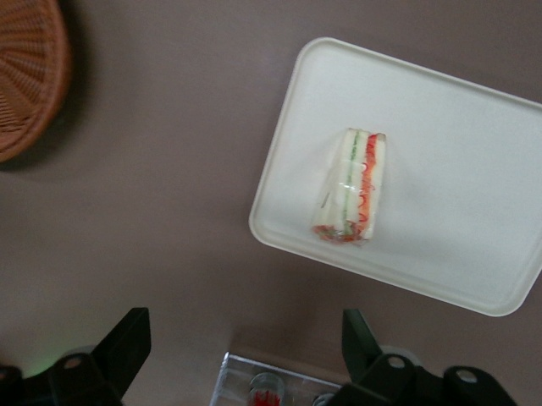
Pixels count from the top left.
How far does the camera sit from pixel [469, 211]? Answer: Roughly 410 millimeters
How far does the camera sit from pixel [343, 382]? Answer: Roughly 484 millimeters
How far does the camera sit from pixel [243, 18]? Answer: Roughly 385 millimeters
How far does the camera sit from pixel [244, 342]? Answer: Roughly 485 millimeters
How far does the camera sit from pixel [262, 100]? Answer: Roughly 405 millimeters
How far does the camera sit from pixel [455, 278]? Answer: Roughly 432 millimeters
